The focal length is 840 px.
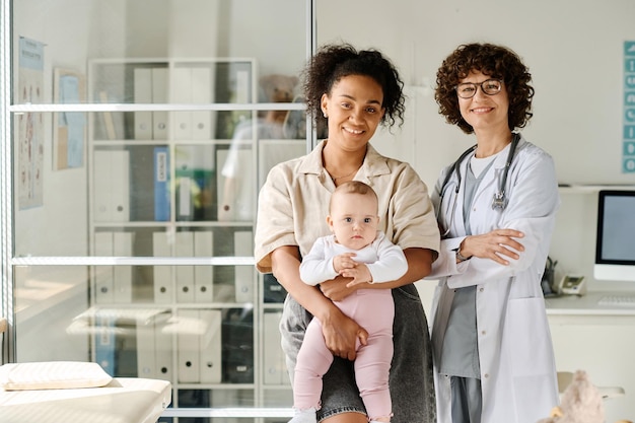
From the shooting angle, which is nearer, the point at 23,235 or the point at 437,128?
the point at 23,235

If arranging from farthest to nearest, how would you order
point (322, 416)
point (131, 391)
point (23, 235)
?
point (23, 235) → point (131, 391) → point (322, 416)

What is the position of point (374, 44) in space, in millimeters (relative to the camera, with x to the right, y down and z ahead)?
(289, -844, 4223)

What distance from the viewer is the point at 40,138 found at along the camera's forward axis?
11.5ft

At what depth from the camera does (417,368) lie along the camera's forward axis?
2.19m

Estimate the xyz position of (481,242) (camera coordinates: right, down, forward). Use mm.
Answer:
(433, 83, 2213)

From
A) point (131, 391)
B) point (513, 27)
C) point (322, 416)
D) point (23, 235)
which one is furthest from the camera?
point (513, 27)

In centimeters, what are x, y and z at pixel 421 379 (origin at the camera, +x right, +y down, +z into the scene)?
(27, 44, 219)

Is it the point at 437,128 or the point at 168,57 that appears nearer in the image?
the point at 168,57

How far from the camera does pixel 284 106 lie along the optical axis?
3506 millimetres

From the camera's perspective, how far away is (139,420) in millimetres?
2658

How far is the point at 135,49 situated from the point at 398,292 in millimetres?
1910

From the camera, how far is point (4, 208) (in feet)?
11.4

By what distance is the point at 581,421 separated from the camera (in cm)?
130

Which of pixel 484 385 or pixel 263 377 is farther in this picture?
pixel 263 377

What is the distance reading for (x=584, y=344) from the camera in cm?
381

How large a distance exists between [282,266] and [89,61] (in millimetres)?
1831

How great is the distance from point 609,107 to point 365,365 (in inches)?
109

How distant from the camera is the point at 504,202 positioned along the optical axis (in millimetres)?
2283

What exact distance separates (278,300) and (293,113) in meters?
0.80

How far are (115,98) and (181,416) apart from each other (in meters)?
1.38

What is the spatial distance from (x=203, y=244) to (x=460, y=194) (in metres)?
1.50

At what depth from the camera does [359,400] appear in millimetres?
2039
